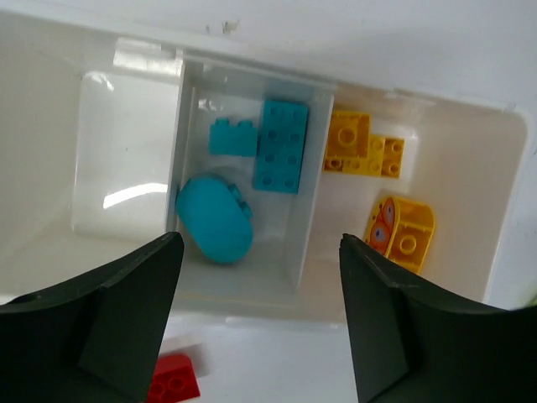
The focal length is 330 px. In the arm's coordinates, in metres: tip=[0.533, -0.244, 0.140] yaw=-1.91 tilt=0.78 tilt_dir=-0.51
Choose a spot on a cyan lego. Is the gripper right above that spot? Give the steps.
Cyan lego: pixel (228, 140)
Where the gripper would land: (241, 215)
Gap right in the picture ≈ -0.008 m
Gap up in the picture ≈ 0.050 m
Picture right, in the arm's axes = (cos(yaw), sin(yaw)) = (cos(-1.91), sin(-1.91)) = (-0.333, -0.943)
Picture up, in the arm's axes = (-sin(yaw), cos(yaw)) = (0.943, -0.333)
Move = gap right × picture right + gap up × picture up = -0.008 × (-0.333, -0.943) + 0.050 × (0.943, -0.333) = (0.050, -0.009) m
Goal = tip + move = (0.533, -0.244) + (0.050, -0.009) = (0.583, -0.253) m
Length of the move = √(0.050² + (-0.009)²) = 0.051 m
Lined up (within 0.02 m)? 0.051 ≥ 0.02, so no
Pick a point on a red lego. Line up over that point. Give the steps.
Red lego: pixel (174, 384)
Where the gripper would land: (241, 215)
Gap right in the picture ≈ -0.052 m
Gap up in the picture ≈ -0.138 m
Picture right, in the arm's axes = (cos(yaw), sin(yaw)) = (cos(-1.91), sin(-1.91)) = (-0.333, -0.943)
Picture up, in the arm's axes = (-sin(yaw), cos(yaw)) = (0.943, -0.333)
Move = gap right × picture right + gap up × picture up = -0.052 × (-0.333, -0.943) + (-0.138) × (0.943, -0.333) = (-0.113, 0.095) m
Goal = tip + move = (0.533, -0.244) + (-0.113, 0.095) = (0.420, -0.149) m
Length of the move = √((-0.113)² + 0.095²) = 0.148 m
Already lined up (within 0.02 m)? 0.148 ≥ 0.02, so no
